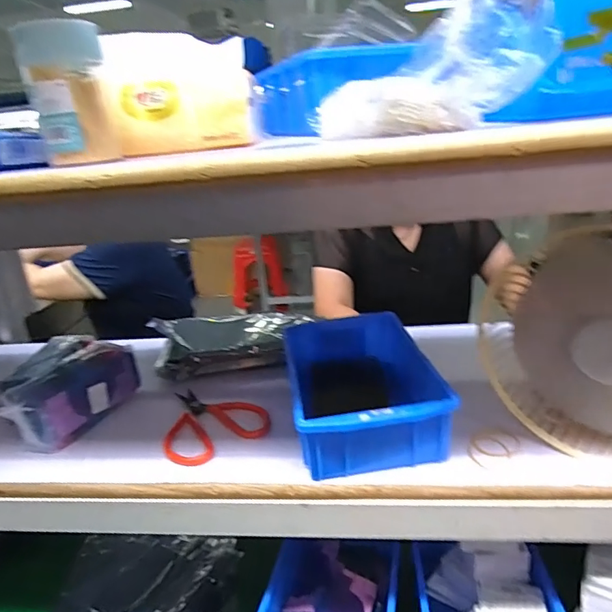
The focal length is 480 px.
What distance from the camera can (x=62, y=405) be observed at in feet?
1.537

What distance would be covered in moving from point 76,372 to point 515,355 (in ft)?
1.396

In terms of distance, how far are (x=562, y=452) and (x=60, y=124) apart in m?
0.445

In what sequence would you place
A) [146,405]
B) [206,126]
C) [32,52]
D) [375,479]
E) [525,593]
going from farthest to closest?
1. [146,405]
2. [525,593]
3. [375,479]
4. [206,126]
5. [32,52]

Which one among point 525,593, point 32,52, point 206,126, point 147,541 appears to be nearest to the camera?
point 32,52

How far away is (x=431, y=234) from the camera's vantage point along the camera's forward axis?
3.401 ft

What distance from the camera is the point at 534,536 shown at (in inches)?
14.99

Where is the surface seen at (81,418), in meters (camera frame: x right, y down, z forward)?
(-0.226, 0.113, 0.484)

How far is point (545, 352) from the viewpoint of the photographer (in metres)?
0.413

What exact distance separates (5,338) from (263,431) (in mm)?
504

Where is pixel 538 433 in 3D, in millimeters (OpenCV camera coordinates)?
(201, 110, 417)

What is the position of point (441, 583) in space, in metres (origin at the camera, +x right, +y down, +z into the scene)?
(0.151, 0.309, 0.536)

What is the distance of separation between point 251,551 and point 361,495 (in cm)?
26.6

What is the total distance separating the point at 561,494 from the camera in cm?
37.1

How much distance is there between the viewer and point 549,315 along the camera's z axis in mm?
397

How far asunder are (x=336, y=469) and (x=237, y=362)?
8.99 inches

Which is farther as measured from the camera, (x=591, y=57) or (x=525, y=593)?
(x=525, y=593)

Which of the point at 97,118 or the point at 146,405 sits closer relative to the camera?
the point at 97,118

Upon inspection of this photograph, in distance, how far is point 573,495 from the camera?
14.55 inches

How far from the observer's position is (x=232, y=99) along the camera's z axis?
334 millimetres

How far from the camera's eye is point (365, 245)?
1.020 metres

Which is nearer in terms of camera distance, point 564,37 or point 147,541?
point 564,37

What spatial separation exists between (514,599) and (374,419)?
271 mm
